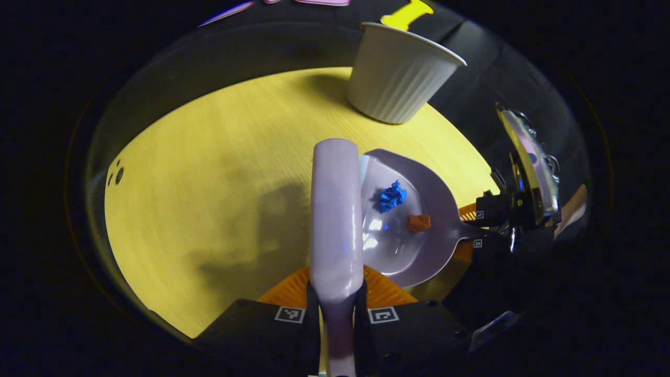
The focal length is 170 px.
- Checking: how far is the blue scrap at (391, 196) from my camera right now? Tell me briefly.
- It's 20.7 cm away.
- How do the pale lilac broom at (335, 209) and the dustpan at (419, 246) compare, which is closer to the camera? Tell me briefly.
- The pale lilac broom is in front.
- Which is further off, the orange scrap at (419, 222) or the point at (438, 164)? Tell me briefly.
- Looks like the point at (438, 164).
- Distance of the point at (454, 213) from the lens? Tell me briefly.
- 18.9 cm.
